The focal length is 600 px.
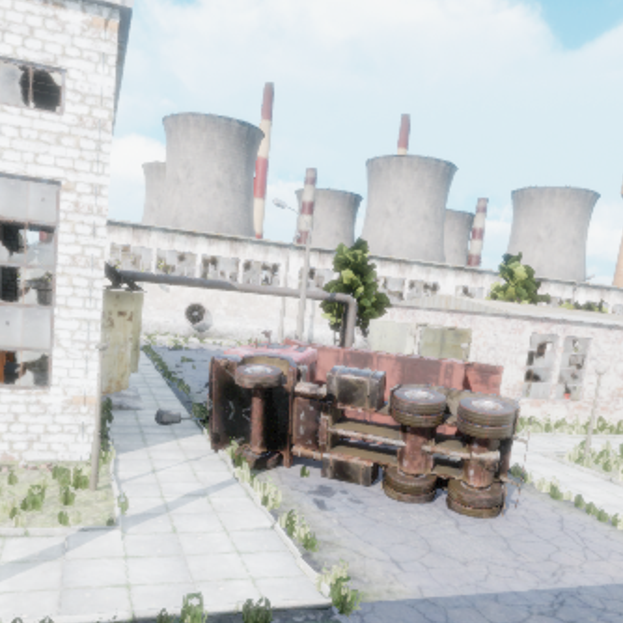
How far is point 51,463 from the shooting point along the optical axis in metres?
14.1

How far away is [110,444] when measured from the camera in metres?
16.2

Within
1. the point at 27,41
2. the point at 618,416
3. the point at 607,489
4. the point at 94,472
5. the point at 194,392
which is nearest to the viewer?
the point at 94,472

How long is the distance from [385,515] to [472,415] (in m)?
3.05

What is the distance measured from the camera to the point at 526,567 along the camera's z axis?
1124 centimetres

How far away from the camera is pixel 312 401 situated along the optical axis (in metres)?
15.7

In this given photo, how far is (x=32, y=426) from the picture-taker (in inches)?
569

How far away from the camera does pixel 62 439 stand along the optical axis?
14.7 metres

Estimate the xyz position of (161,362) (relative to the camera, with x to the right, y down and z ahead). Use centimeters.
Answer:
(-865, 313, 3375)

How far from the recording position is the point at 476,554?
11611mm

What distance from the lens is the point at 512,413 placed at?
44.6 feet

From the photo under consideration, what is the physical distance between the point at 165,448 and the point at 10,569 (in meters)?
8.11

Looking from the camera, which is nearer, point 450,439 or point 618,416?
point 450,439

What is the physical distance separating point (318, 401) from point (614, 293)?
68.7m

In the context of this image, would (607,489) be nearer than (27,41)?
No

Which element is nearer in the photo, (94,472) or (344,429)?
(94,472)

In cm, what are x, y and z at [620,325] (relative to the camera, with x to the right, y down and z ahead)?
(1499, 92, 2988)

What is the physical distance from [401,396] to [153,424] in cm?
951

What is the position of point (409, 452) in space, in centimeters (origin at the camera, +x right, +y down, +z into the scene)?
(243, 361, 1472)

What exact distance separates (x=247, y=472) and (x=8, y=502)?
537 cm

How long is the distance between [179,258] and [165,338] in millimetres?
21847

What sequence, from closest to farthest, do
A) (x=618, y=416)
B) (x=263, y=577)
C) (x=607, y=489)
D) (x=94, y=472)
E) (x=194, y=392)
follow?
1. (x=263, y=577)
2. (x=94, y=472)
3. (x=607, y=489)
4. (x=194, y=392)
5. (x=618, y=416)

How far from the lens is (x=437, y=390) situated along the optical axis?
1520 cm
